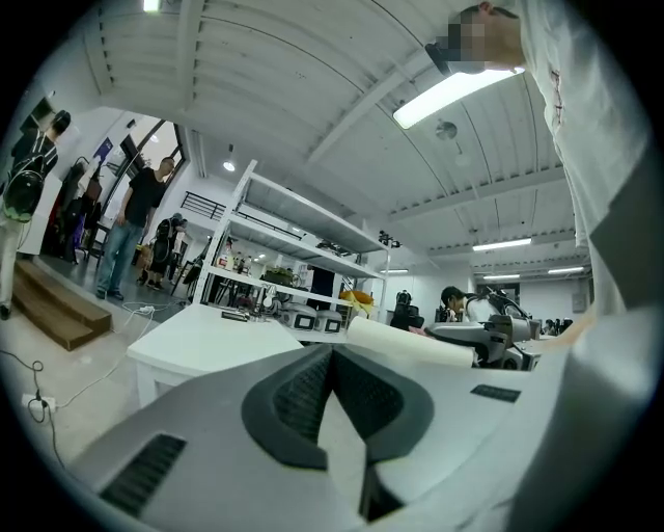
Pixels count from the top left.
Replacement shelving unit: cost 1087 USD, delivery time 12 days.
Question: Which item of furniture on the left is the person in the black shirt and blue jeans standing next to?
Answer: The brown steps

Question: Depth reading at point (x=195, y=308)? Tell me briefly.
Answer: The image puts point (x=195, y=308) at a depth of 0.72 m.

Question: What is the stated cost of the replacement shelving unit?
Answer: 1087 USD

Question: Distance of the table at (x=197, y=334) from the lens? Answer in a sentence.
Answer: In camera coordinates, the table at (x=197, y=334) has a depth of 0.44 m.

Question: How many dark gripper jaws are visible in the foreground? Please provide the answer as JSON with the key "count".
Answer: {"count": 2}

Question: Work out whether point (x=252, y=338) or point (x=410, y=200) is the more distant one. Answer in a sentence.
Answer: Comparing point (x=252, y=338) with point (x=410, y=200), the object at greater depth is point (x=410, y=200).

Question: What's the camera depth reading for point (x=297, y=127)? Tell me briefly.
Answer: Point (x=297, y=127) is at a depth of 1.50 m.

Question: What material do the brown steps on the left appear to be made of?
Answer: The brown steps appear to be made of wood.

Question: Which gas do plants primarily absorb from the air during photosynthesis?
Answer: Carbon dioxide

